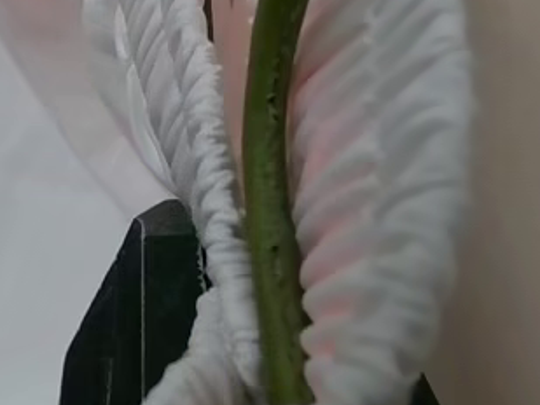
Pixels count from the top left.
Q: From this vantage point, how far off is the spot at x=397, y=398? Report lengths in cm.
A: 8.3 cm
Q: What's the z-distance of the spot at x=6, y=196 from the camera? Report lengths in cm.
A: 21.1 cm
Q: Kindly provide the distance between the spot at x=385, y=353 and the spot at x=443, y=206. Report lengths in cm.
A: 2.4 cm
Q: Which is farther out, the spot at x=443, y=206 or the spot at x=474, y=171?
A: the spot at x=474, y=171
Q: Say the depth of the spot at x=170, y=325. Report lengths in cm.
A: 8.2 cm
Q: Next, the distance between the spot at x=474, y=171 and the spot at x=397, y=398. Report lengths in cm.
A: 14.1 cm
